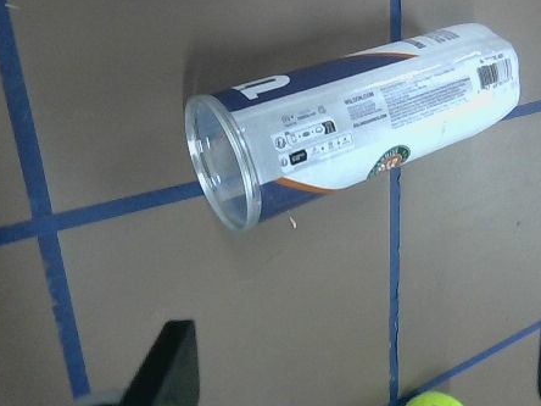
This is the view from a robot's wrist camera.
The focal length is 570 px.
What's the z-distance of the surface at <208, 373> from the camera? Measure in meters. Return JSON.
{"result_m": 0.393}
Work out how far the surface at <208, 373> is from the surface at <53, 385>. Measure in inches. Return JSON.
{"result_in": 3.8}
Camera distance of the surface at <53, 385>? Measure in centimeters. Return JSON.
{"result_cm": 34.2}
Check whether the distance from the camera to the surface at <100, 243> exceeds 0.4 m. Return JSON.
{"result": false}
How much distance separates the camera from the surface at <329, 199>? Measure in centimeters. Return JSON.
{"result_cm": 40.1}
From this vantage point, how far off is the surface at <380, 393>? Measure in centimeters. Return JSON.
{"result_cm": 48.6}
